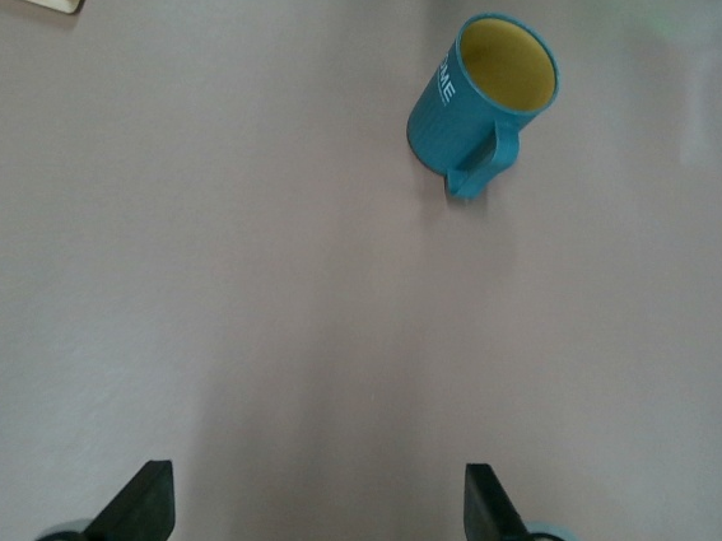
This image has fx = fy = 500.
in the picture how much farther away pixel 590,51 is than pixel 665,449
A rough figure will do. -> 133 mm
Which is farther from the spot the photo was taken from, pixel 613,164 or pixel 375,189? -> Pixel 613,164
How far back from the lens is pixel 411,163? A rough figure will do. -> 400 mm
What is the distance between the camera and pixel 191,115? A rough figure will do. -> 354 mm
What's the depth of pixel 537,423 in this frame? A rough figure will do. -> 357 mm
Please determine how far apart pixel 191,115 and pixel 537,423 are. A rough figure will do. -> 335 mm
